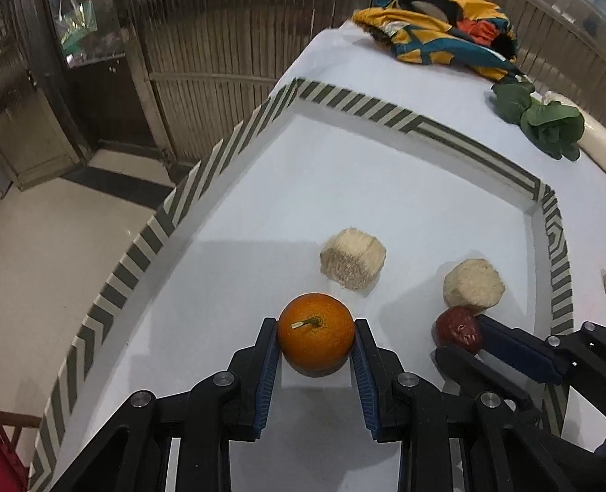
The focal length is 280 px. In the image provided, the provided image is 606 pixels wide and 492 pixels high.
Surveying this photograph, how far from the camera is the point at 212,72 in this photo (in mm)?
681

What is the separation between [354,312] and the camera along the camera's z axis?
13.5 cm

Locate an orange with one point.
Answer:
[316, 339]

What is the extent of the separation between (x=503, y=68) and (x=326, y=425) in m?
0.514

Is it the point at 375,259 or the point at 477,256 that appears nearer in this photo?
the point at 375,259

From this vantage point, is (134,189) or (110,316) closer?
(110,316)

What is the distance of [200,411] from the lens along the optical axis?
6.2cm

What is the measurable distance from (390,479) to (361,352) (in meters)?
0.073

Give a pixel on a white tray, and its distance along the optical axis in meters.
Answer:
[209,179], 0.147 meters

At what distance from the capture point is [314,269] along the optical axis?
146mm

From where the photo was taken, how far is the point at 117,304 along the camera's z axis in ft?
0.349

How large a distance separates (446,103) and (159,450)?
0.361 metres

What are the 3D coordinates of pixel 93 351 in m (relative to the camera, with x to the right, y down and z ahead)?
(-0.098, 0.047, 0.095)

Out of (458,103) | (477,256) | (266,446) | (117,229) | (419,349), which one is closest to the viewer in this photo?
(266,446)

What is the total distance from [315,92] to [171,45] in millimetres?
766

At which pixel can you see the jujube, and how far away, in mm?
(458,331), 114 mm

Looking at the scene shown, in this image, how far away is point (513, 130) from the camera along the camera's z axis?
0.819 feet

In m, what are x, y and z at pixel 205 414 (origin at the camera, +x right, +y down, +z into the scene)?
(-0.027, 0.044, 0.061)

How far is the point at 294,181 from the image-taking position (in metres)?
0.177

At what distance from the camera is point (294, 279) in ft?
0.468
